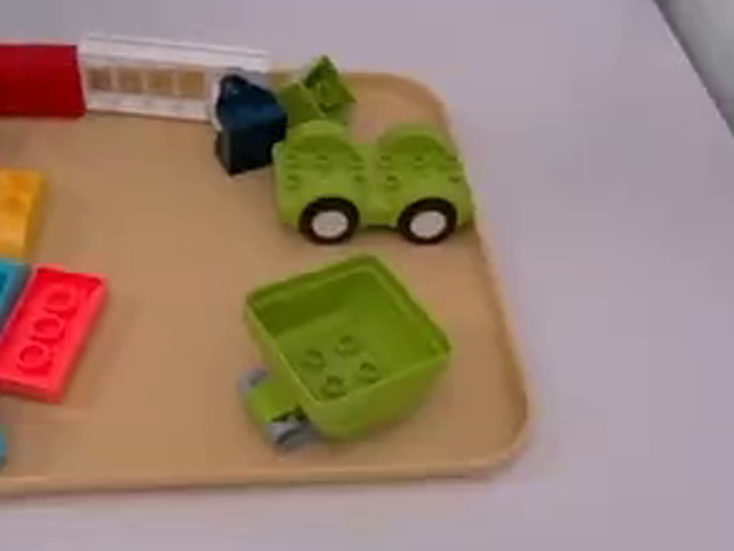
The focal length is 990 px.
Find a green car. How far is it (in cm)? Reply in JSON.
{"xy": [404, 184], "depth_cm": 47.7}
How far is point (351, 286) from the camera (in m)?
0.412
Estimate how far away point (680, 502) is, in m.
0.407
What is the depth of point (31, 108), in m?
0.516
